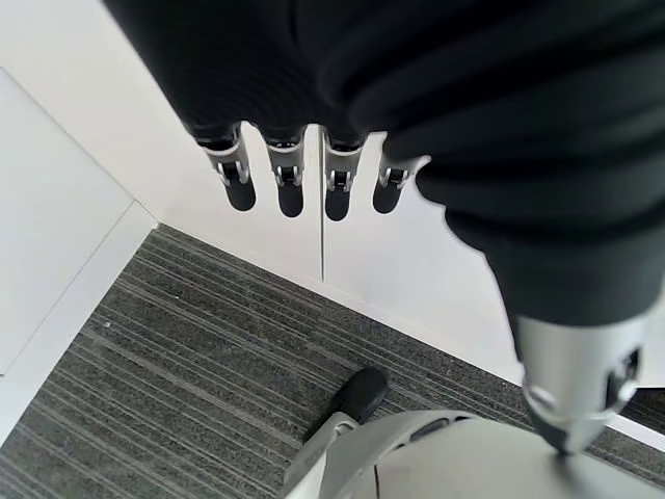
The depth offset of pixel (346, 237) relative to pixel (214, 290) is -31.3 centimeters.
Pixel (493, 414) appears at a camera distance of 56.3 centimeters.
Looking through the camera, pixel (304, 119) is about 7.7 centimeters away.
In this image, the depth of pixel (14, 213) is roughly 42.9 centimeters.
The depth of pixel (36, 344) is 57.5 centimeters.
